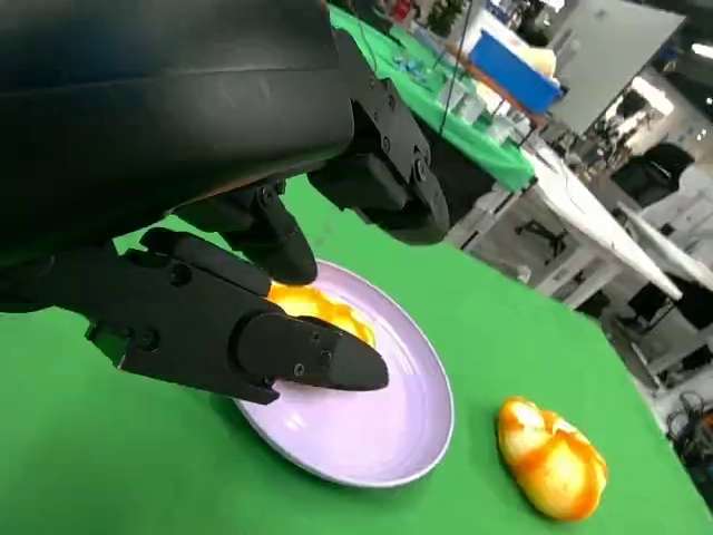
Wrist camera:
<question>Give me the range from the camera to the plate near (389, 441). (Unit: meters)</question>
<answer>~0.311 meters</answer>
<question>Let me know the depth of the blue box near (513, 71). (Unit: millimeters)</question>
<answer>~1033 millimeters</answer>
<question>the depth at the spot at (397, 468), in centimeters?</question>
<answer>~29.2 centimeters</answer>
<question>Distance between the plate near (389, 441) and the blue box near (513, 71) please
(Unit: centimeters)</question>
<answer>~99.4 centimeters</answer>
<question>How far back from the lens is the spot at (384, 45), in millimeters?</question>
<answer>~1062 millimeters</answer>
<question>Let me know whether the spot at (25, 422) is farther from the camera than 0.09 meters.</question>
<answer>yep</answer>
